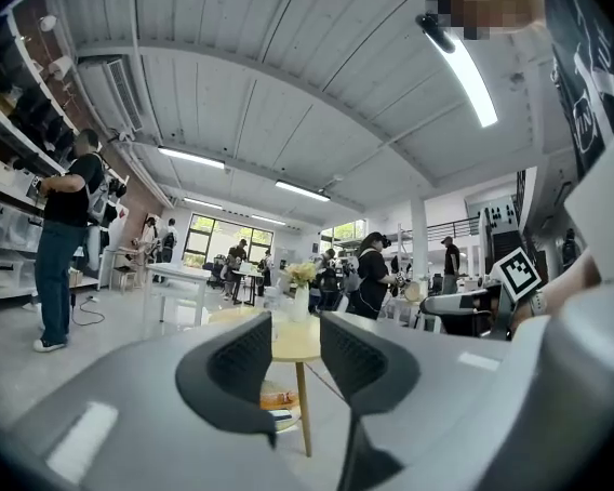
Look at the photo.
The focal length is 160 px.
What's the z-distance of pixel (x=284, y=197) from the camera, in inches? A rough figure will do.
Around 173 in
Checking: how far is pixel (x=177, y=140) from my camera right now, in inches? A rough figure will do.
Around 85 in
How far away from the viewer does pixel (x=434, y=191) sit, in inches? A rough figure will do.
Around 108 in
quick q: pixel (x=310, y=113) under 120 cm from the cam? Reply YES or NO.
NO
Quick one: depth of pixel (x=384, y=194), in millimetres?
Around 3568 mm
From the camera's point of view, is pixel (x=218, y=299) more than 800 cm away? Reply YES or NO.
NO
